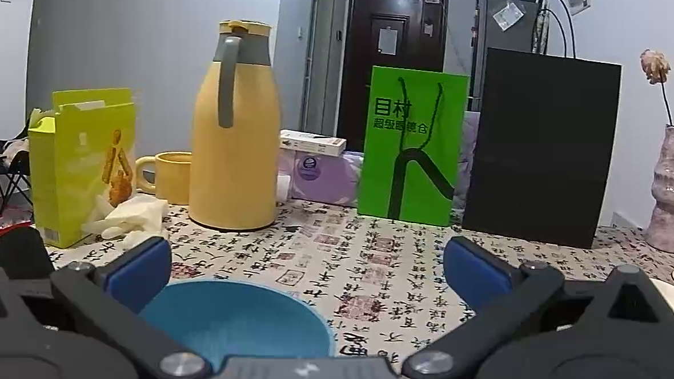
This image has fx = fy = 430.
**Which way does the pink vase seen at (670,170) slide in the picture if it's pulled toward the yellow jug seen at (236,112), right or left?
A. right
B. left**
B. left

**Sweeping a ruler's edge bottom-to-top across the picture, which object does it meet first, the pink vase seen at (670,170) or the yellow jug seen at (236,112)?
A. the pink vase
B. the yellow jug**
A. the pink vase

**Which is horizontally closer to the left edge of the image, the yellow jug seen at (236,112) or the pink vase seen at (670,170)?
A. the pink vase
B. the yellow jug**
B. the yellow jug

